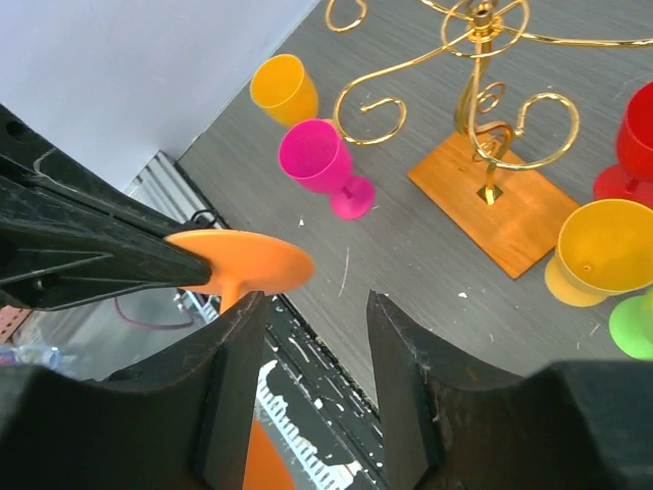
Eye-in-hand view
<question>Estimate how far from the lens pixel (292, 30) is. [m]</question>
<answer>0.801 m</answer>
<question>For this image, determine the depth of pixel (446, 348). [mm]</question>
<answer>89 mm</answer>
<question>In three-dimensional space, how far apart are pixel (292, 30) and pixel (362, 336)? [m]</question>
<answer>0.619 m</answer>
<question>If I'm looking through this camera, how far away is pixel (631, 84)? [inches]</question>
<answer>20.6 in</answer>
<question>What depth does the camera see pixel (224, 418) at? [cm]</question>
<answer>8.6 cm</answer>
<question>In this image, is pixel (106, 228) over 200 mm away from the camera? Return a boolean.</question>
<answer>False</answer>
